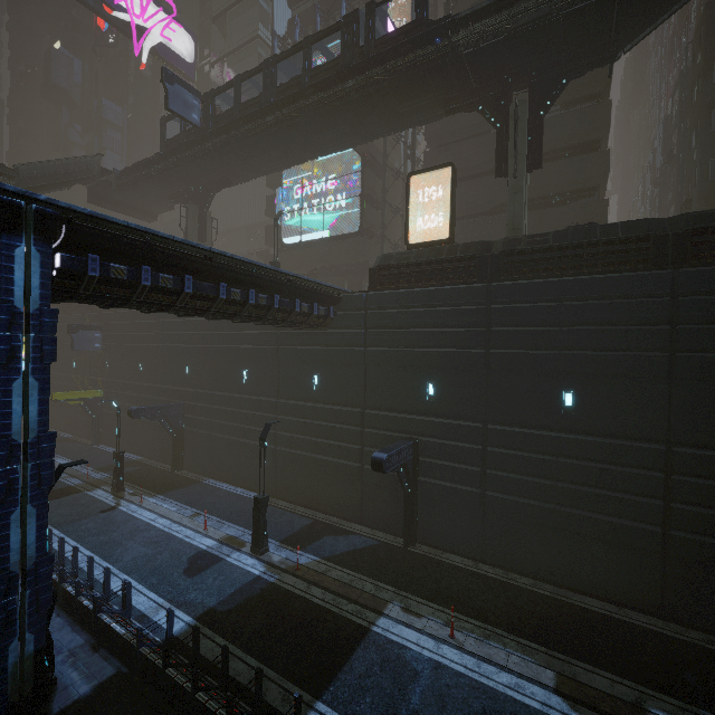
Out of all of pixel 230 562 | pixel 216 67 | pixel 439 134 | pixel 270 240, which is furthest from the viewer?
pixel 216 67

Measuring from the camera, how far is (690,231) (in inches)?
478

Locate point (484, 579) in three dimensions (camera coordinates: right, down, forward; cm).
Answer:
(503, 880, 1418)

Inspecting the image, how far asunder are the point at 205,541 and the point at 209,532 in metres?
0.79

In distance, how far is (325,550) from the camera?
15961 mm

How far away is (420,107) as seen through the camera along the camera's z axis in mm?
20781

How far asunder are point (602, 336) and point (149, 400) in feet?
98.3

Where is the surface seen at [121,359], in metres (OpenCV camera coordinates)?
(-20.45, 0.15, 30.94)

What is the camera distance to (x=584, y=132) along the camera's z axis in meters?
22.6

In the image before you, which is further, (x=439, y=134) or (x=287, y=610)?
(x=439, y=134)

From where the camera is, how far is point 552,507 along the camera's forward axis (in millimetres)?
13852

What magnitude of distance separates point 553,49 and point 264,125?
16585mm

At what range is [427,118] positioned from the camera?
71.3 feet

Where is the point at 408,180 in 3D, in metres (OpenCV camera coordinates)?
(2.65, -9.24, 18.66)

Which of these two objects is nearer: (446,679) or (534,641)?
(446,679)

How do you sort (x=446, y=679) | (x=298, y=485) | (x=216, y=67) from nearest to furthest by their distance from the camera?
1. (x=446, y=679)
2. (x=298, y=485)
3. (x=216, y=67)

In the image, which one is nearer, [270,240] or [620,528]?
[620,528]

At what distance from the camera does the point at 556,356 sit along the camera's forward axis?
13789 mm

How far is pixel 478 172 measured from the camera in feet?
88.4

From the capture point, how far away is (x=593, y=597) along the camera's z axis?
13281mm

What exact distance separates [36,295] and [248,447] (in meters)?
15.8

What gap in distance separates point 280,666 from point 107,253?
1236 cm

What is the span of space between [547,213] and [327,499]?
74.2 feet
